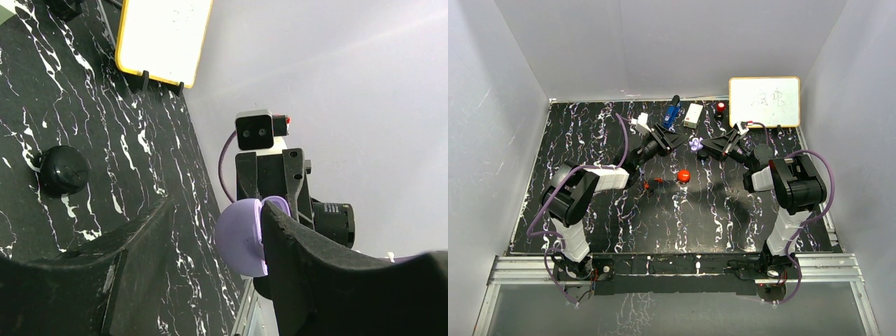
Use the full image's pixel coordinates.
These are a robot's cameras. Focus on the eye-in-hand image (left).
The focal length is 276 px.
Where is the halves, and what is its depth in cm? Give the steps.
Position in the image: (241, 239)
Opposite edges: (233, 270), (260, 200)
Span in pixels = √((260 − 233)² + (270 − 200)²) = 75 px
Actual span ≈ 4.8 cm
Depth = focal length × actual span ÷ span in pixels = 276 × 4.8 ÷ 75 = 17.7 cm
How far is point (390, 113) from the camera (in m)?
0.579
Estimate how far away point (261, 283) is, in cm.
35.4
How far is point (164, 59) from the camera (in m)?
0.485
